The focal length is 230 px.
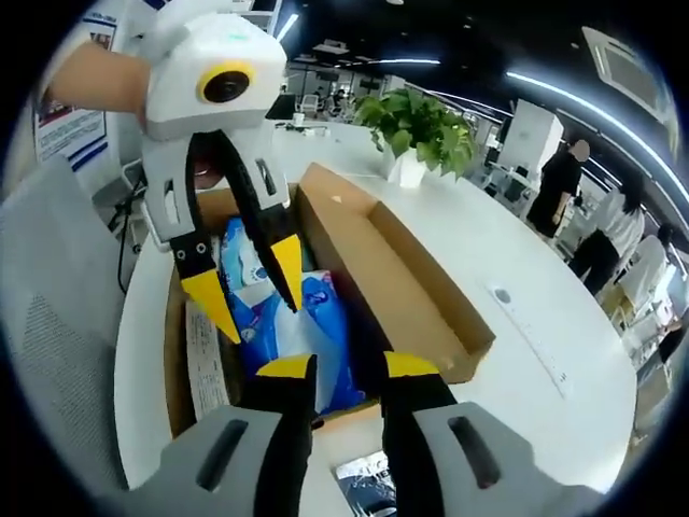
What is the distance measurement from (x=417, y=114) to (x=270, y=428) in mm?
619

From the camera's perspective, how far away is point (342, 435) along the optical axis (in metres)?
0.156

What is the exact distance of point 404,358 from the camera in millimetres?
95

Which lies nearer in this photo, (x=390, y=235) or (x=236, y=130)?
(x=236, y=130)

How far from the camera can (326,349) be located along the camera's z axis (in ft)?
0.501

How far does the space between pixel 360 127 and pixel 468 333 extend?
1.715 m

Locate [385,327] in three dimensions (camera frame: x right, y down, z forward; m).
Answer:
(0.030, 0.054, 0.160)

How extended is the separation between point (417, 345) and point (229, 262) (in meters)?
0.229

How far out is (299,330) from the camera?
0.532 feet

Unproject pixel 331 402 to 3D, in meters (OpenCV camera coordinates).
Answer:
(-0.010, 0.101, 0.132)

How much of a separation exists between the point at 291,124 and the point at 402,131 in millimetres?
871

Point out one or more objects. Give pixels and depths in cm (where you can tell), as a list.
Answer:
- box (178, 366): 11.3 cm
- dark sachet (366, 490)
- open lid (388, 269)
- pack (301, 334): 16.0 cm
- white tube (201, 345): 13.6 cm
- chair (54, 355)

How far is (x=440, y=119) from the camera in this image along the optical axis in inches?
18.71

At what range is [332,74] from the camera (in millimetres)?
4956

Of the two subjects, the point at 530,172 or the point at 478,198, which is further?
the point at 530,172

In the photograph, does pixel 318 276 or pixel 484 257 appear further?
pixel 484 257

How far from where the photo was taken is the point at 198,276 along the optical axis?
0.103 m

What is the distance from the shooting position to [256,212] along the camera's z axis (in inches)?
4.97
